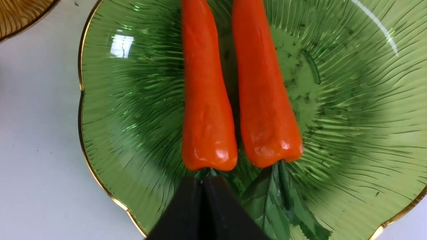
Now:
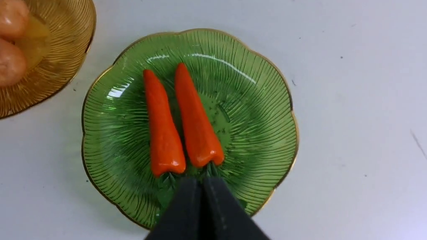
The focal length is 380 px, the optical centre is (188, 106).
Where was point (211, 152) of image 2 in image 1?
[283, 146]
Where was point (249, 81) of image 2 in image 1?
[366, 16]
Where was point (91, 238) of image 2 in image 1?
[100, 227]
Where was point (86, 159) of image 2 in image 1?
[85, 134]
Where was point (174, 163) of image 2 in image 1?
[217, 155]
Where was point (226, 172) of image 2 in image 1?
[302, 166]
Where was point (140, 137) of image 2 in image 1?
[172, 93]
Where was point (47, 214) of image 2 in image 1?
[43, 187]
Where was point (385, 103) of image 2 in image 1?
out of view
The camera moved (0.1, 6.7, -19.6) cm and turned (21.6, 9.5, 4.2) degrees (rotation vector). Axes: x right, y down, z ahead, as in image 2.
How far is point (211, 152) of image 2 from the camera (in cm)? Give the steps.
In image 1: (283, 146)
Lens distortion: small
Without the rotation = (283, 146) rotated by (-21.6, -9.5, -4.2) degrees = (233, 295)
Shift in y = 295 - 152 = 143 px
Pixels from centre = 295 - 106 = 189 px
Depth = (focal length * move down - pixels from centre * move ahead) / shift = (380 * 6.7 - 189 * (-19.6)) / 143 = (2546 - (-3704.4)) / 143 = 6250.4 / 143 = 43.7 cm
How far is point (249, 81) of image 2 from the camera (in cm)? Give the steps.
In image 1: (366, 16)
Lens distortion: small
Without the rotation = (366, 16) rotated by (-21.6, -9.5, -4.2) degrees = (289, 153)
Shift in y = 153 - 81 = 72 px
Pixels from centre = 153 - 106 = 47 px
Depth = (focal length * move down - pixels from centre * move ahead) / shift = (380 * 6.7 - 47 * (-19.6)) / 72 = (2546 - (-921.2)) / 72 = 3467.2 / 72 = 48.2 cm
